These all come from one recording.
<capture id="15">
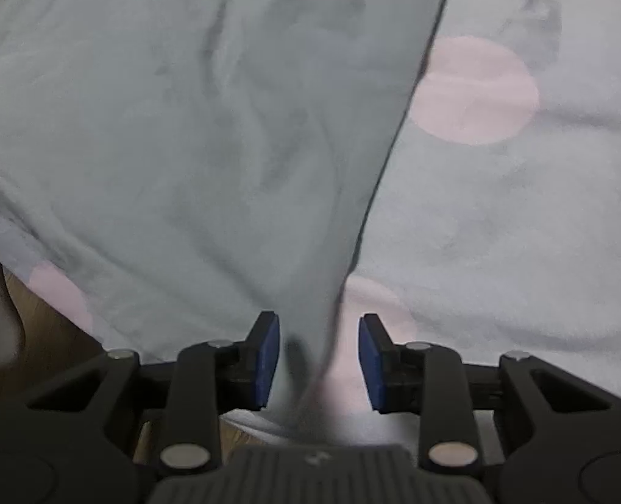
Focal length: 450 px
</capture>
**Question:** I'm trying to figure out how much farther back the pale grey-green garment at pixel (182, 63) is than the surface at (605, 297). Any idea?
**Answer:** about 0.074 m

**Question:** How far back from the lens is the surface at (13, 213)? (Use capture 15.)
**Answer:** about 0.269 m

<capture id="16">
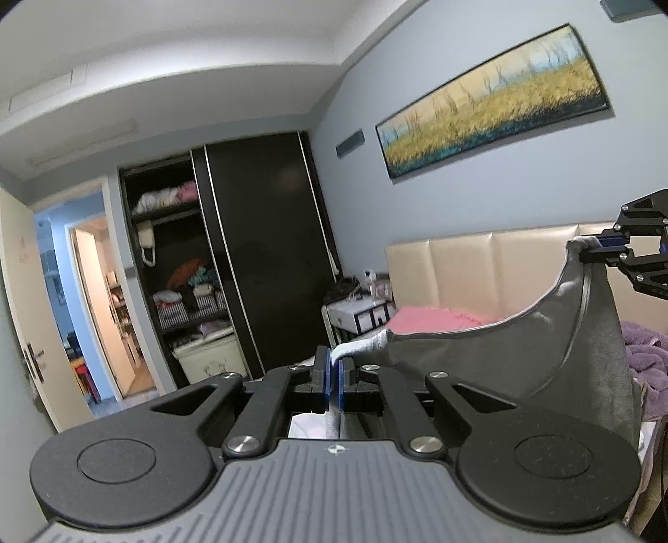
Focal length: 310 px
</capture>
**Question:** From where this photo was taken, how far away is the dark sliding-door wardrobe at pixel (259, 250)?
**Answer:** about 2.731 m

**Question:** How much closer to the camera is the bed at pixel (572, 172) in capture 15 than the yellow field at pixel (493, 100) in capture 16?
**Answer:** 1.012 m

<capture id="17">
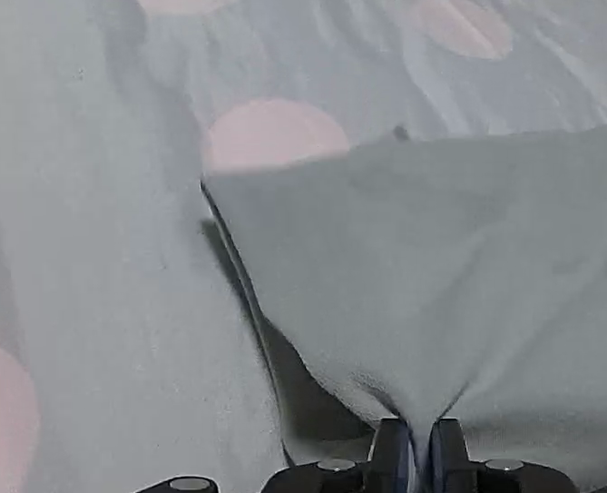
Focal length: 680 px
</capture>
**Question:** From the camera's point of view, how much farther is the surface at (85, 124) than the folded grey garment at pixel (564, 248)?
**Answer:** about 0.053 m

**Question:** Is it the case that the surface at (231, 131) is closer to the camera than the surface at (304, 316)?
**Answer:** nope

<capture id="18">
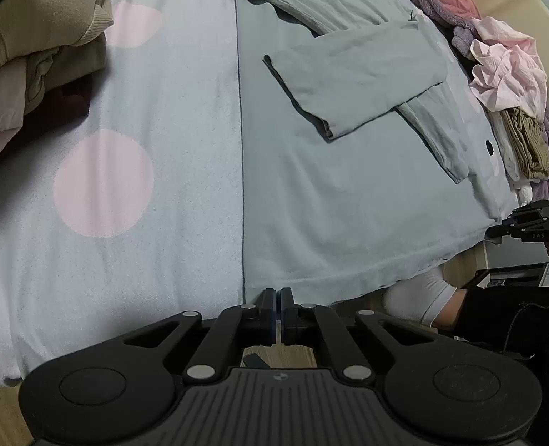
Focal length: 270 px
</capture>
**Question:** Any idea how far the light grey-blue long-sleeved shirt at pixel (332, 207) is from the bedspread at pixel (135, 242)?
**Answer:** about 0.148 m

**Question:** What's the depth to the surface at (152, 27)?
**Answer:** about 0.172 m

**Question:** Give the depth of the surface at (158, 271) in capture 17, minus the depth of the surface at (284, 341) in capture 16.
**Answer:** -2.531 m

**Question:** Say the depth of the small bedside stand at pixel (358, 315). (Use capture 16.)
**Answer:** about 2.285 m

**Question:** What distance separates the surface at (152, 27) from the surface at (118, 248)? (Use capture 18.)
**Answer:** about 0.193 m

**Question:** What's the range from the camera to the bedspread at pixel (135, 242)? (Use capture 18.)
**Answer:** about 0.149 m

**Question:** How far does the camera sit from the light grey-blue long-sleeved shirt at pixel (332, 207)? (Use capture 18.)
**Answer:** about 0.212 m

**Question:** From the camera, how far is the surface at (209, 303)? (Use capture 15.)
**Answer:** about 0.223 m

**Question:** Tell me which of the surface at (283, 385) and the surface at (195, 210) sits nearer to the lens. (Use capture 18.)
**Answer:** the surface at (283, 385)

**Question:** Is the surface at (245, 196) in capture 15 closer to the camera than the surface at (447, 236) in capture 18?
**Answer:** yep

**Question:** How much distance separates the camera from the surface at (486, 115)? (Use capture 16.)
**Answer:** about 1.285 m

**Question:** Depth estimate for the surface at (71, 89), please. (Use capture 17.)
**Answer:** about 0.323 m

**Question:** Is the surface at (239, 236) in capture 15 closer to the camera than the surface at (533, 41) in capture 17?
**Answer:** yep

